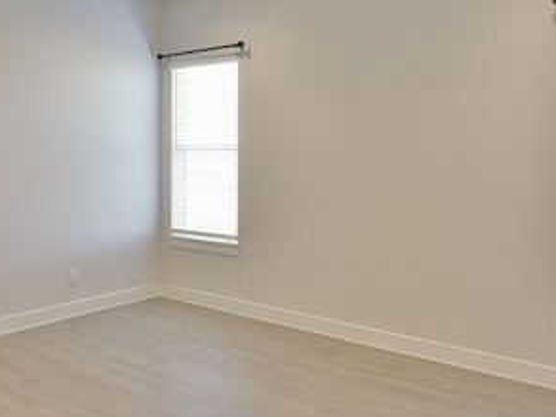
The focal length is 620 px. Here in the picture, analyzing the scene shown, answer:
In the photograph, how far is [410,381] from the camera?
4009mm

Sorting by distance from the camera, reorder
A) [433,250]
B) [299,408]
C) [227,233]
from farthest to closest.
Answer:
1. [227,233]
2. [433,250]
3. [299,408]

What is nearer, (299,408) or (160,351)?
(299,408)

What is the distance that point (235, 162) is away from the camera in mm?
5415

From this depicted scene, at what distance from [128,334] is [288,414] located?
70.0 inches

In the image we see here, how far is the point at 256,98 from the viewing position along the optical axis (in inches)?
205

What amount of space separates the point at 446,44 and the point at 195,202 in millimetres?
2672

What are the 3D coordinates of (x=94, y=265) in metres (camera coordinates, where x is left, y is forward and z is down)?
(1.63, 5.43, 0.49)

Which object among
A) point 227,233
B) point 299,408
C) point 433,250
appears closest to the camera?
point 299,408

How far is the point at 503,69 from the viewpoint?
4.00 meters

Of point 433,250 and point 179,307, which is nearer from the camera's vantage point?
point 433,250

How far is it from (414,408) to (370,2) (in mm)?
2741

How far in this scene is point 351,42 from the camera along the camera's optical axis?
463 cm

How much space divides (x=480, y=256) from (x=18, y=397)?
2.96 metres

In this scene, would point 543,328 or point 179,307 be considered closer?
point 543,328

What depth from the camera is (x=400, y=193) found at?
449 centimetres

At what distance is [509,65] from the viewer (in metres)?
3.97

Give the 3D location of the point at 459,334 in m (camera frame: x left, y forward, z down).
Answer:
(-1.18, 4.33, 0.81)

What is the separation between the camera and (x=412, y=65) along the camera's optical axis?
4365mm

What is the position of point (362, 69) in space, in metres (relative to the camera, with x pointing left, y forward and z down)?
(-0.62, 4.60, -1.04)

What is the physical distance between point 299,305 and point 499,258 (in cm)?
163

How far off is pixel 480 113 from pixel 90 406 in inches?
117

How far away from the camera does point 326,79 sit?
15.7 ft
